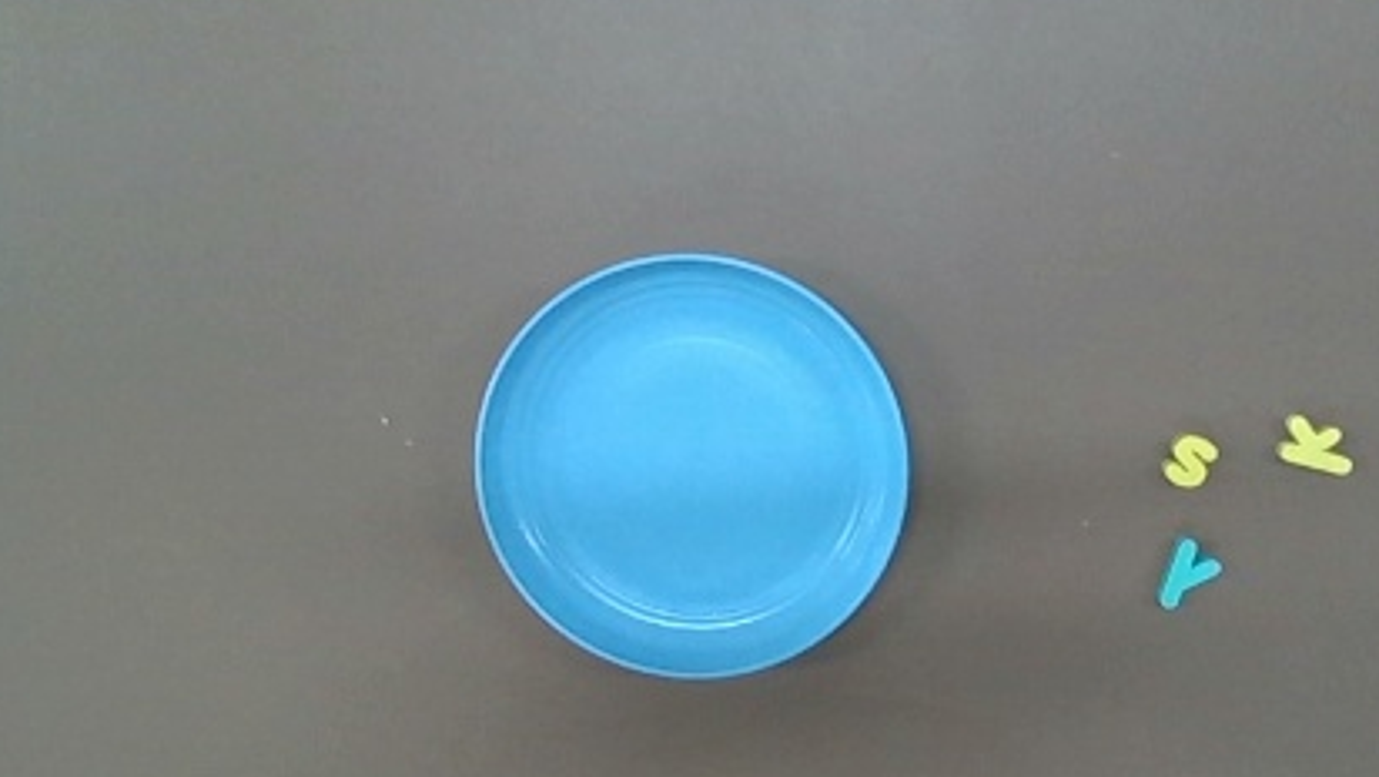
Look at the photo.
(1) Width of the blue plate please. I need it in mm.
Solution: 200 mm
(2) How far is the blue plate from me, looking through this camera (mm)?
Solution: 611 mm
